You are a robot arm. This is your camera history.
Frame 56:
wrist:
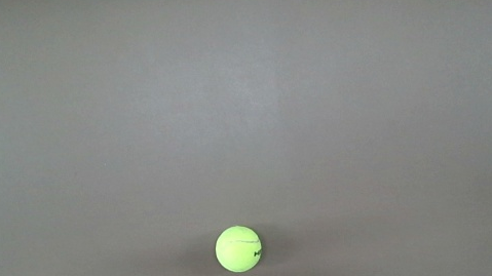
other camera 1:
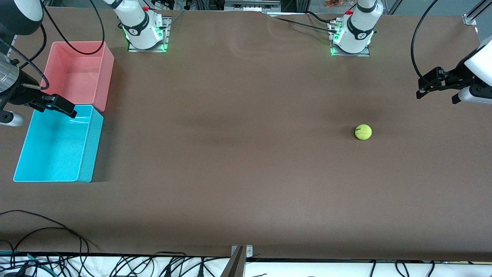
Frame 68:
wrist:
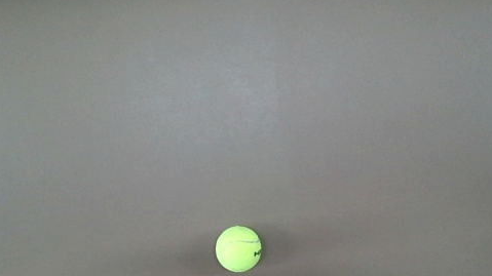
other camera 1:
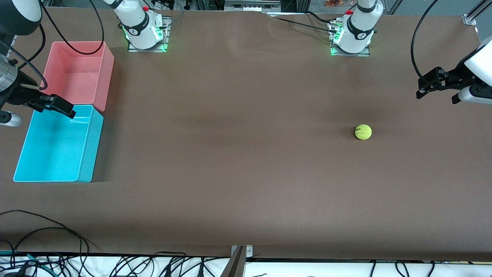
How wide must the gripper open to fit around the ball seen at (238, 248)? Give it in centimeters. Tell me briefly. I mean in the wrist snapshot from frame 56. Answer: Maybe 6.5 centimeters.
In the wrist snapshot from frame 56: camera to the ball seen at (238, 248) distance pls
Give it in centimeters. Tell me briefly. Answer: It's 55.3 centimeters away.
